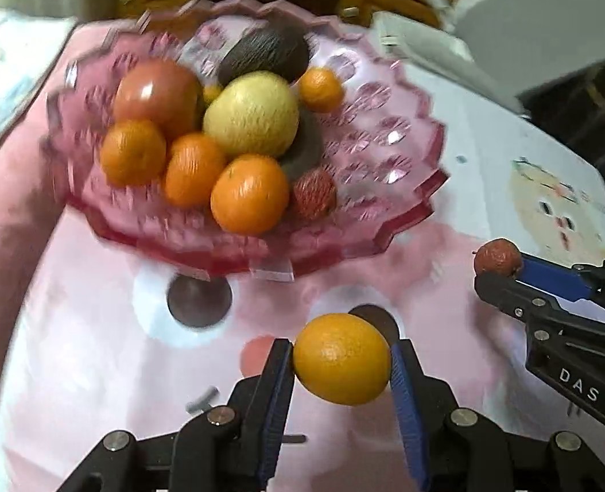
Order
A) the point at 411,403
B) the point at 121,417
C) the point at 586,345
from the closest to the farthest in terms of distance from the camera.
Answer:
the point at 411,403 → the point at 586,345 → the point at 121,417

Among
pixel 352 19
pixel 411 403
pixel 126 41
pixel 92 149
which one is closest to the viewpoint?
pixel 411 403

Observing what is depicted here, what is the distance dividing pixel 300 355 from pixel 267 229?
9.7 cm

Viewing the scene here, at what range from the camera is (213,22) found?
0.271 meters

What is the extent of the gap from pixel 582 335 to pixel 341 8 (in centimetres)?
120.5

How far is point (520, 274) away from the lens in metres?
0.192

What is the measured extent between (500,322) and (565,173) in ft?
1.046

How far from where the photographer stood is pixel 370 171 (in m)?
0.250

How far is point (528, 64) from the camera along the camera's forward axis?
1.664ft

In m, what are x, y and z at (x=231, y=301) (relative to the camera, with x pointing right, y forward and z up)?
(-0.045, 0.215, -0.034)

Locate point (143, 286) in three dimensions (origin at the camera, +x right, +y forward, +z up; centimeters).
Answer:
(-10.1, 20.7, -2.4)

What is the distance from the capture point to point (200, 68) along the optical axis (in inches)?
10.97

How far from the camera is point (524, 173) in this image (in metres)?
0.367

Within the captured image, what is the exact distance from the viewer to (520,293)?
0.158m

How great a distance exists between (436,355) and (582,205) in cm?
36.1

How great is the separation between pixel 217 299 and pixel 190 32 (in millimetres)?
234

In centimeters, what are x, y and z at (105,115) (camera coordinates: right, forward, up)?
(-14.2, 21.2, 9.3)

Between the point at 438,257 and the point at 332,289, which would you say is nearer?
the point at 332,289

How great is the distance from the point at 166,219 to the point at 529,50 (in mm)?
714

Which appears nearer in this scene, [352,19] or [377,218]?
[377,218]

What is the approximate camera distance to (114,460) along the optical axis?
0.061 meters

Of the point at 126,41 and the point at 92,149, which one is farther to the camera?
the point at 126,41

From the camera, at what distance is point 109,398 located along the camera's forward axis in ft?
0.557
